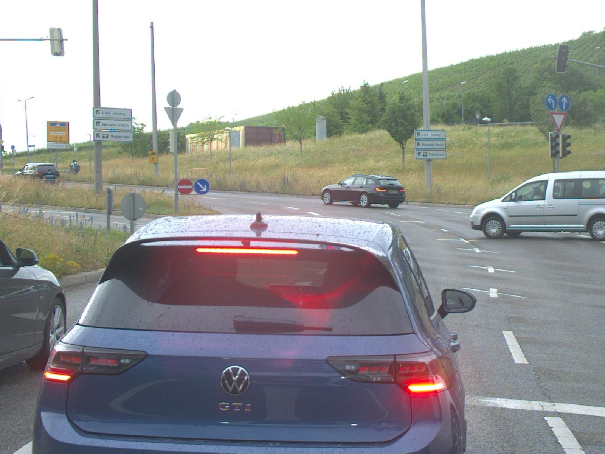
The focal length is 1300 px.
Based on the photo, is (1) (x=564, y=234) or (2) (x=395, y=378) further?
(1) (x=564, y=234)

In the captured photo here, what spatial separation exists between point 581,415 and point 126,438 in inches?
221

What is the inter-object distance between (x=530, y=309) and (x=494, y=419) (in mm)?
8916

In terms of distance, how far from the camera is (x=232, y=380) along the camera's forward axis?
4.69m

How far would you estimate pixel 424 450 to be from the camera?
469 centimetres

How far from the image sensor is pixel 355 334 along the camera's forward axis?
4724 millimetres

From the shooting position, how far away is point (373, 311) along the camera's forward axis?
4.91m

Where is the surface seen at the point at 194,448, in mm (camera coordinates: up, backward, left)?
(-797, -4697, 388)

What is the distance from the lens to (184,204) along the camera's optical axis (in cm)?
5286

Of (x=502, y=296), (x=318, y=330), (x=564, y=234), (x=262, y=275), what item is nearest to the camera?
(x=318, y=330)

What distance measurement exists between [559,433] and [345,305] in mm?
4474

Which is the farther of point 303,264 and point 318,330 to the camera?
point 303,264

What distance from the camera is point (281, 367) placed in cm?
466

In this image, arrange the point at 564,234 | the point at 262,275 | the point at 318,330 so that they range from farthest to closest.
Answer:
the point at 564,234
the point at 262,275
the point at 318,330

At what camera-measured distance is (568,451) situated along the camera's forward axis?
8.18 meters

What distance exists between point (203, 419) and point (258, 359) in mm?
291

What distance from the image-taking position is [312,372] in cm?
468

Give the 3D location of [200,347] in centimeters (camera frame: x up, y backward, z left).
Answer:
(-45, -487, 38)

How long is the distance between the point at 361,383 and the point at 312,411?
0.68 ft

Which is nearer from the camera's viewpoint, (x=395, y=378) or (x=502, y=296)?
(x=395, y=378)

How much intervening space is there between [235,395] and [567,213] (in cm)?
3050

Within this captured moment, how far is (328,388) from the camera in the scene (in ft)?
15.3

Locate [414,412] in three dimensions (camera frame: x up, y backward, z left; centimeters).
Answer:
(-67, -472, -41)
